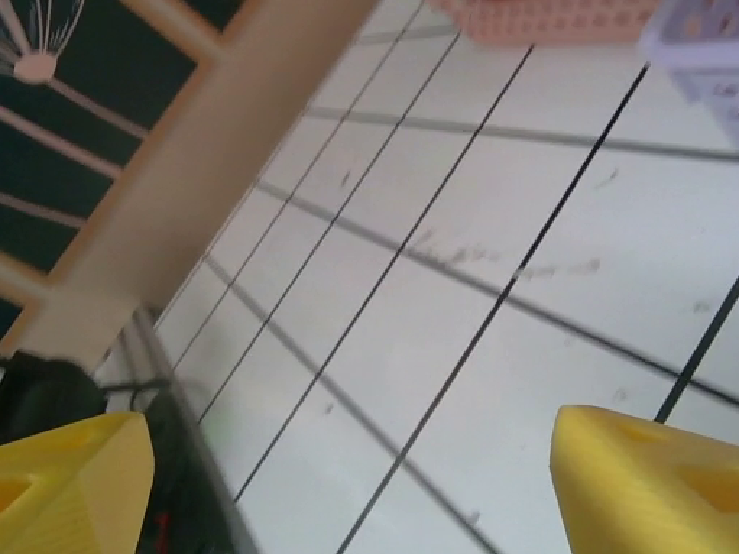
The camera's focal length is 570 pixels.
Q: Should the lilac basket at <729, 52> be slid right or left to be centred horizontally, assuming the camera doesn't move?
A: left
Q: Will moving the gripper forward by 50 millimetres overshoot the lilac basket at <729, 52> at the fingertips?
A: no
Q: Which way in the image should the gripper move, vertically, to close in on the lilac basket at <729, 52>? Reply with up or down.
A: up
